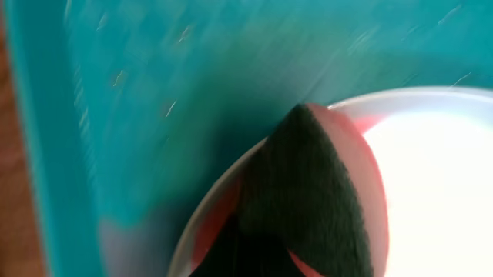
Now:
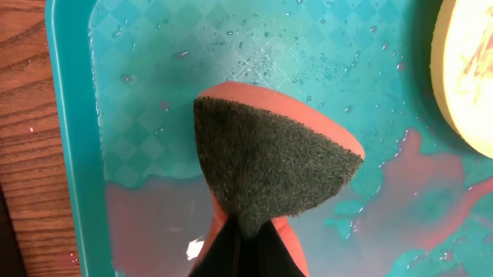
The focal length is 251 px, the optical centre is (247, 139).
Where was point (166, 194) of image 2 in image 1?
[178, 244]
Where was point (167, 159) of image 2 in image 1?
[176, 192]
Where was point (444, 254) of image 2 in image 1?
out of view
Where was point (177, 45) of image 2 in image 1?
[175, 27]
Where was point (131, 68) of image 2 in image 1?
[119, 69]
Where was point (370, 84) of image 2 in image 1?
out of view
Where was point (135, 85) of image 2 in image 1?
[125, 90]
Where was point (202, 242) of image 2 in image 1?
out of view
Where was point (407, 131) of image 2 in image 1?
out of view
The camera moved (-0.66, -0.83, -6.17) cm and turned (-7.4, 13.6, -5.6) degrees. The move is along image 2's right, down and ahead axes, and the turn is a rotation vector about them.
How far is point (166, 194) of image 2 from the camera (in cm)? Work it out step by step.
In image 1: (178, 244)
Lens distortion: small
Without the rotation = (178, 244) rotated by (7.4, -13.6, 5.6) degrees = (104, 206)
Shift in x = 104 - 166 = -62 px
Pixels from centre = 104 - 247 = -143 px
Depth = (focal length · move right - pixels from centre · move ahead) / shift = (251 · (-0.66) - (-143) · (-6.17)) / (-62) = (-165.66 - 882.31) / (-62) = -1047.97 / (-62) = 16.9 cm
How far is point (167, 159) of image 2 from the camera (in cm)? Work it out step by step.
In image 1: (176, 192)
Lens distortion: small
Without the rotation = (176, 192) rotated by (7.4, -13.6, 5.6) degrees = (104, 152)
Shift in x = 104 - 167 = -63 px
Pixels from centre = 104 - 247 = -143 px
Depth = (focal length · move right - pixels from centre · move ahead) / shift = (251 · (-0.66) - (-143) · (-6.17)) / (-63) = (-165.66 - 882.31) / (-63) = -1047.97 / (-63) = 16.6 cm
